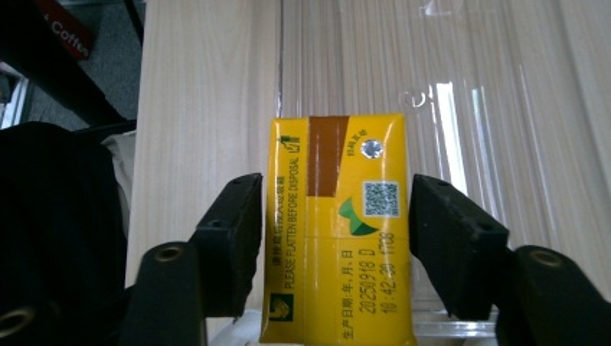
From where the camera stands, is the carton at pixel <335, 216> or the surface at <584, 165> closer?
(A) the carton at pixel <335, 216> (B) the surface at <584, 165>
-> A
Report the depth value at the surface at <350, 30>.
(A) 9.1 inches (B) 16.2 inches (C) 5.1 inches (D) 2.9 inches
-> A
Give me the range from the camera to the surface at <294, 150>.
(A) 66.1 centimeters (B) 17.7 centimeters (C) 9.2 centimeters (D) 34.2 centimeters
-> C
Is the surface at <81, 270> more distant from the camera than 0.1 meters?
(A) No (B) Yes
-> B
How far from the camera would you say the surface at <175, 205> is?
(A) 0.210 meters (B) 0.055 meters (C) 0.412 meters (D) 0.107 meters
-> A
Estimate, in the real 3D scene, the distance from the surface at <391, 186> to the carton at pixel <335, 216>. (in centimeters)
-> 1.8 centimeters
